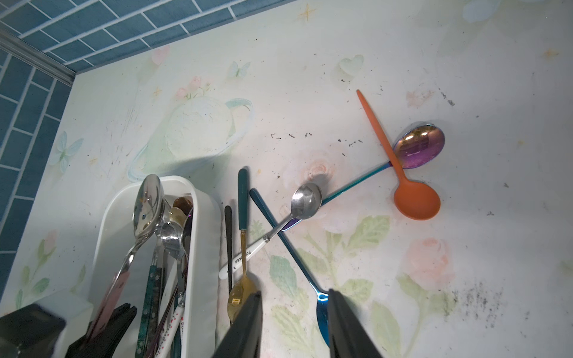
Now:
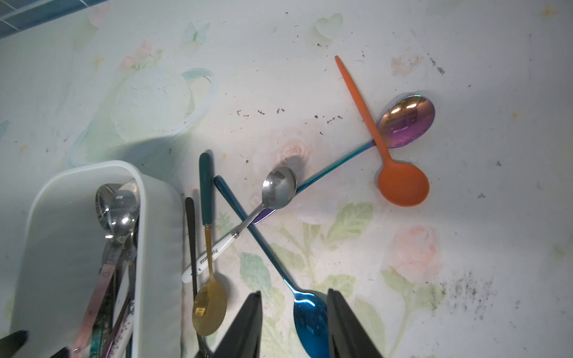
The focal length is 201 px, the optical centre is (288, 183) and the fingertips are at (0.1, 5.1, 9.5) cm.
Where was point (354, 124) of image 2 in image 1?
[372, 148]
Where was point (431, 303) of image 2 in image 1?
[444, 309]
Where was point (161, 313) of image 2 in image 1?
[202, 306]
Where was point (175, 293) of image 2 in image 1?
[213, 290]
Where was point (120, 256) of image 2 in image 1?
[167, 255]
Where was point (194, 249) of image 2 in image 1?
[230, 250]
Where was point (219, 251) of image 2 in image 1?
[252, 252]
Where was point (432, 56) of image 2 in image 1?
[443, 91]
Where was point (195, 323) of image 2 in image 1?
[230, 313]
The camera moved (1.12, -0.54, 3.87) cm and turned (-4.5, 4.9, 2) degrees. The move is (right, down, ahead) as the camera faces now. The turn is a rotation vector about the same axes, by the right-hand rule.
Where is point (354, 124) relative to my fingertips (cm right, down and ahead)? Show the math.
Same point in image 1: (372, 148)
Lens distortion: small
Corrected for the turn = (372, 148) rotated by (4.5, -4.9, -2) degrees = (352, 130)
Parallax in y = 130 − 124 = 6 px, too small to triangulate
Depth ≈ 22.4 cm
Right of the camera ≈ 7.3 cm
Down from the camera ≈ -6.1 cm
Offset = (right, down, depth) − fingertips = (7.3, -6.1, 22.4) − (0.1, 5.1, 9.5) = (7.2, -11.2, 12.9) cm
Between the fingers? no
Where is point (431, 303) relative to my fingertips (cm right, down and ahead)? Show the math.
Same point in image 1: (444, 309)
Lens distortion: small
Corrected for the turn = (444, 309) rotated by (4.5, -4.9, -2) degrees = (416, 277)
Parallax in y = 277 − 303 = -26 px
Pixels from centre = 277 − 183 = 94 px
Depth = (focal length × move down − pixels from centre × move ahead) / parallax = (201 × (-0.54) − 94 × 3.87) / (-26) = (-108.54 − 363.78) / (-26) = -472.32 / (-26) = 18.2 cm
Right of the camera ≈ 13.0 cm
Down from the camera ≈ 10.1 cm
Offset = (right, down, depth) − fingertips = (13.0, 10.1, 18.2) − (0.1, 5.1, 9.5) = (12.9, 5.0, 8.7) cm
Between the fingers? no
